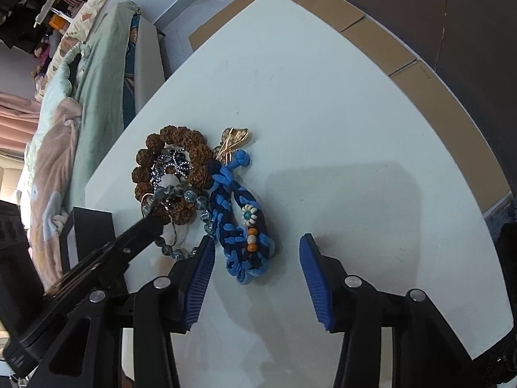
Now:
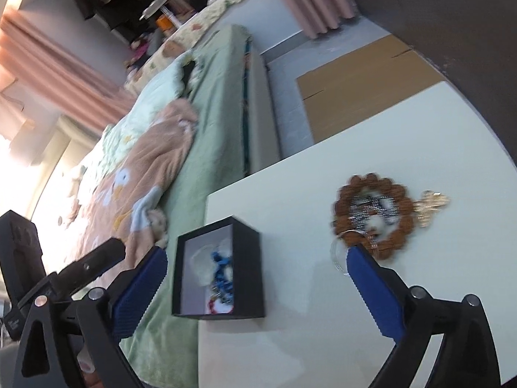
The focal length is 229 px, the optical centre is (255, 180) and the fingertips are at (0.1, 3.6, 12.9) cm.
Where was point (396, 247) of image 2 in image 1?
[192, 206]
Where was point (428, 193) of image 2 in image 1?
[226, 131]
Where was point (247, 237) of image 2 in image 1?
[93, 222]
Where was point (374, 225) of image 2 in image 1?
[168, 185]
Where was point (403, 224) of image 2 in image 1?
[193, 178]
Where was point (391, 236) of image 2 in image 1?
[184, 194]
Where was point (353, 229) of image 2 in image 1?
[149, 194]
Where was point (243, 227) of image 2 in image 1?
[91, 214]
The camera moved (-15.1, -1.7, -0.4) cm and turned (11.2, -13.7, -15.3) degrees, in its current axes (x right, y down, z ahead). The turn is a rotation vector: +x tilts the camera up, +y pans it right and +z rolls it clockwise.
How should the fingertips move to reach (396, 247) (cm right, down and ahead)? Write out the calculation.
Match in image 1: (192, 206)
Lens distortion: too large to triangulate
Estimated depth ~ 18.0 cm
Right of the camera ~ 13.3 cm
Down from the camera ~ 6.4 cm
Offset = (right, down, depth) - fingertips = (13.3, 6.4, 18.0) - (0.1, 3.6, 12.9) = (13.2, 2.8, 5.1) cm
Between the fingers? no
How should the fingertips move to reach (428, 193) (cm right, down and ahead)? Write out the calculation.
Match in image 1: (226, 131)
Lens distortion: too large to triangulate
Estimated depth ~ 18.8 cm
Right of the camera ~ 18.0 cm
Down from the camera ~ 1.4 cm
Offset = (right, down, depth) - fingertips = (18.0, 1.4, 18.8) - (0.1, 3.6, 12.9) = (17.9, -2.2, 5.9) cm
Between the fingers? no
